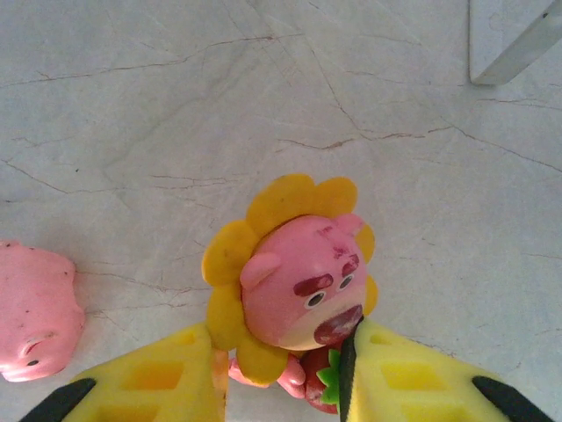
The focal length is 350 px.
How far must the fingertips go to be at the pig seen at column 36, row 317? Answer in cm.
8.3

